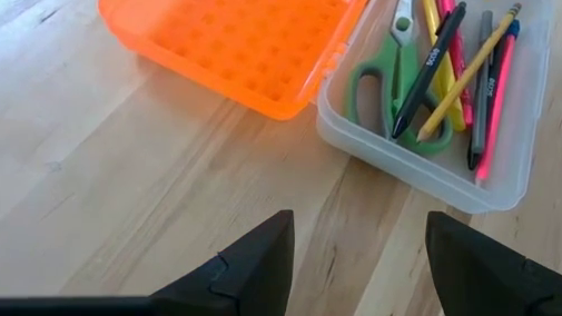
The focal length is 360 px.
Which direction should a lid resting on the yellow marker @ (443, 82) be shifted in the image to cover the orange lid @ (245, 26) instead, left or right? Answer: left
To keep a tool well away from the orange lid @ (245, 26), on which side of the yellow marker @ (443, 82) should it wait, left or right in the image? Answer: right
